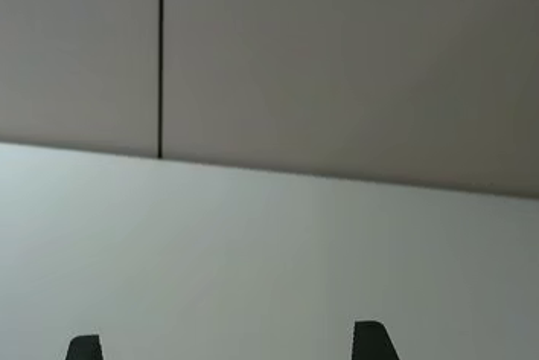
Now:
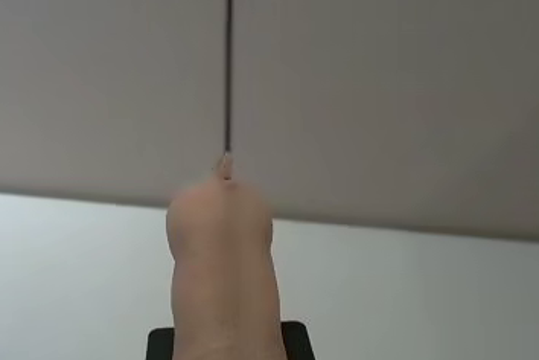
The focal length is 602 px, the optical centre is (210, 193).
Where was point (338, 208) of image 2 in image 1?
[258, 156]
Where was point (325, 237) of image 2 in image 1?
[244, 180]
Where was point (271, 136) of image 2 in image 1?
[199, 89]
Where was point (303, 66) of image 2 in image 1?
[227, 26]
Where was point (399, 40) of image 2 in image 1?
[309, 5]
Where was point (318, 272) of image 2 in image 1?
[235, 208]
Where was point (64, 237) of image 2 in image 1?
[10, 174]
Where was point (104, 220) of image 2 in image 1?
[47, 162]
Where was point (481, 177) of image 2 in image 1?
[381, 131]
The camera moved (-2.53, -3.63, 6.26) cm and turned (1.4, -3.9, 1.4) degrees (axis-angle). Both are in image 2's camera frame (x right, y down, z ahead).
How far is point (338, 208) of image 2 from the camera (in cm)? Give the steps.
In image 1: (258, 156)
Lens distortion: small
Without the rotation = (258, 156) rotated by (-1.4, 3.9, -1.4) degrees = (299, 169)
Disparity in x = 299 - 338 = -39 px
Pixels from centre = 299 - 210 = 89 px
Depth = (focal length * move right - pixels from centre * move ahead) / disparity = (602 * (-2.53) - 89 * 6.26) / (-39) = (-1523.06 - 557.14) / (-39) = -2080.2 / (-39) = 53.3 cm
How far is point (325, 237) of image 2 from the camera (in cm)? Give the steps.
In image 1: (244, 180)
Lens distortion: small
Without the rotation = (244, 180) rotated by (-1.4, 3.9, -1.4) degrees = (285, 193)
Disparity in y = 193 - 237 = -44 px
Pixels from centre = 193 - 193 = 0 px
Depth = (focal length * move down - pixels from centre * move ahead) / disparity = (602 * (-3.63) - 0 * 6.26) / (-44) = (-2185.26 - 0) / (-44) = -2185.26 / (-44) = 49.7 cm
